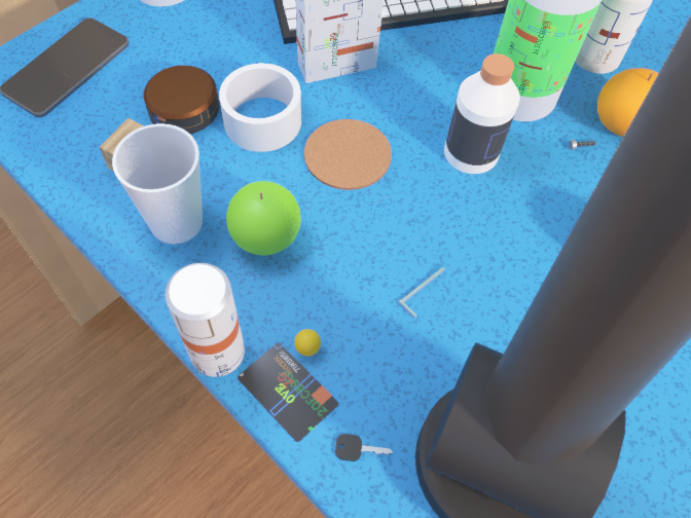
How far does point (x=266, y=360) lie from the point of view of this shot?
[A] 1.093 meters
[B] 0.238 meters
[C] 0.395 meters
[D] 0.657 meters
Answer: D
Seen from the camera, which is farther off, point (x=469, y=253) or the can @ (x=206, y=318)?
[A] point (x=469, y=253)
[B] the can @ (x=206, y=318)
Answer: A
Can you tell how far point (x=288, y=359) is from the camera?
[A] 1.102 meters
[B] 0.658 meters
Answer: B
Length of the straight line joining the key @ (x=355, y=448) and the can @ (x=206, y=318)?
[A] 0.190 meters
[B] 0.126 meters
Answer: A
Okay, how far behind point (x=588, y=242) does point (x=518, y=87) sit?
[A] 0.431 meters
[B] 3.330 meters
[C] 1.684 meters
[D] 0.852 meters
Answer: A
Report the depth value at point (x=124, y=42).
[A] 0.854 meters
[B] 0.500 meters
Answer: A
